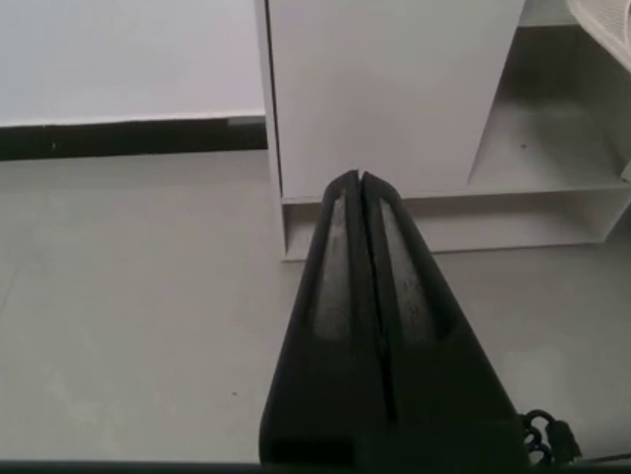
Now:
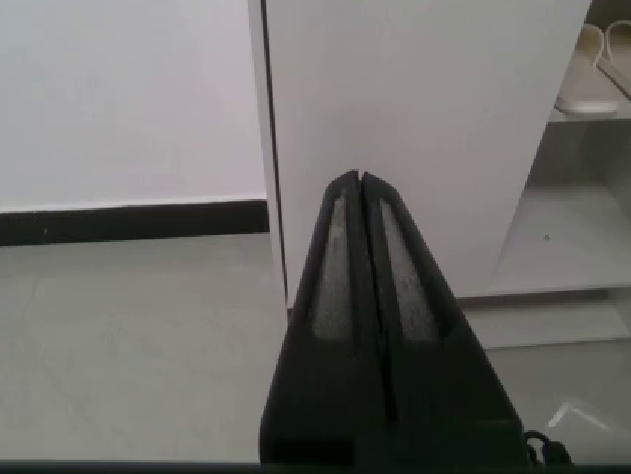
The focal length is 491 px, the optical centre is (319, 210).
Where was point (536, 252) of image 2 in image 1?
[511, 158]
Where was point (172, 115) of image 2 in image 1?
[173, 29]
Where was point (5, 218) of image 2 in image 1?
[15, 131]
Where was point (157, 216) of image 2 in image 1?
[159, 131]
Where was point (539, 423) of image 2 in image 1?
[508, 311]
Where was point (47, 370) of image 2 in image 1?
[63, 266]
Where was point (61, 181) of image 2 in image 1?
[67, 95]
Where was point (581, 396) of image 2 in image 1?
[547, 289]
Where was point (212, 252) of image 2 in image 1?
[211, 165]
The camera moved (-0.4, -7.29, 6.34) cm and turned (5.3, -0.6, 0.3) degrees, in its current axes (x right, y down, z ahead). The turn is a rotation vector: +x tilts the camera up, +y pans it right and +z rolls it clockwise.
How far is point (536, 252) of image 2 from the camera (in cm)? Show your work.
Match in image 1: (511, 158)
Lens distortion: small
Without the rotation = (511, 158) rotated by (-5.3, 0.6, -0.3) degrees = (516, 202)
Disparity in y = 202 - 252 = -50 px
Pixels from centre = 202 - 210 = -8 px
Depth = (focal length × move down - pixels from centre × move ahead) / disparity = (491 × (-7.29) - (-8) × 6.34) / (-50) = (-3579.39 - (-50.72)) / (-50) = -3528.67 / (-50) = 70.6 cm
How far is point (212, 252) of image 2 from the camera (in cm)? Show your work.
Match in image 1: (211, 165)
Lens distortion: small
Without the rotation = (211, 165) rotated by (-5.3, 0.6, -0.3) degrees = (217, 211)
Disparity in y = 211 - 252 = -41 px
Pixels from centre = 211 - 210 = 1 px
Depth = (focal length × move down - pixels from centre × move ahead) / disparity = (491 × (-7.29) - 1 × 6.34) / (-41) = (-3579.39 - 6.34) / (-41) = -3585.73 / (-41) = 87.5 cm
